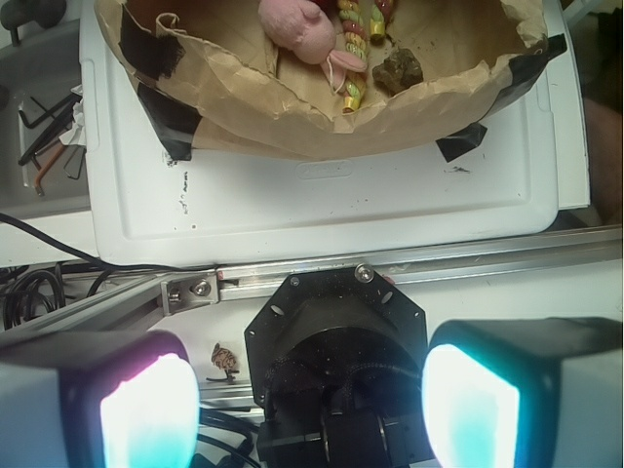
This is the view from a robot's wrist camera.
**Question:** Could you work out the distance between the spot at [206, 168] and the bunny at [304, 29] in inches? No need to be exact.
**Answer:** 6 inches

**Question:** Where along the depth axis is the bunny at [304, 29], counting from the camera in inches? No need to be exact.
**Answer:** 10 inches

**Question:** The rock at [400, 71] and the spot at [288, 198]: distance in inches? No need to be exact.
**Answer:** 6 inches

